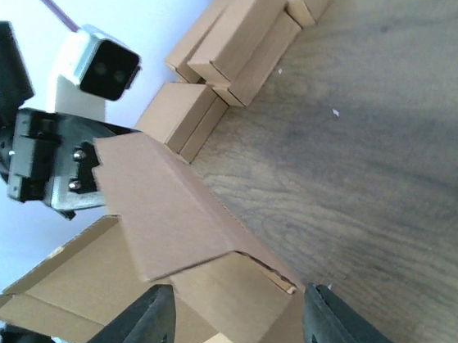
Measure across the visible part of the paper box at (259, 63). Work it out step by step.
True size ≈ 19.0 cm
Opposite edges: (226, 101), (296, 24)
Size in pixels = √((296 - 226)² + (101 - 24)²) = 104 px
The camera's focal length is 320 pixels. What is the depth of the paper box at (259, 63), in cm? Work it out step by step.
Depth = focal length × true size / size in pixels = 320 × 19.0 / 104 = 58.5 cm
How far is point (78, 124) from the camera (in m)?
0.214
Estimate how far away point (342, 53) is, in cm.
47.7
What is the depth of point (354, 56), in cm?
45.8
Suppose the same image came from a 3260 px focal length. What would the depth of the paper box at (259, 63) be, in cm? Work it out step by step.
Depth = focal length × true size / size in pixels = 3260 × 19.0 / 104 = 595.6 cm
